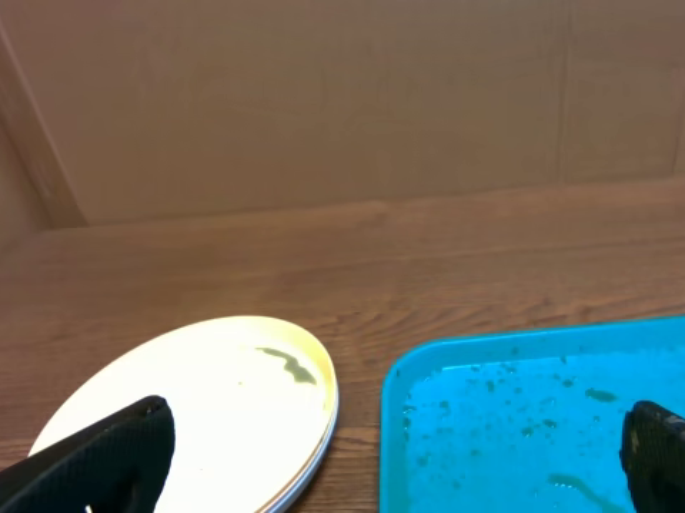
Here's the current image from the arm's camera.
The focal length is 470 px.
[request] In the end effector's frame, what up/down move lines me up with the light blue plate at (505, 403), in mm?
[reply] down 146
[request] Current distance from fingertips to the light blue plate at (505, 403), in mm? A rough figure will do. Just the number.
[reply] 226
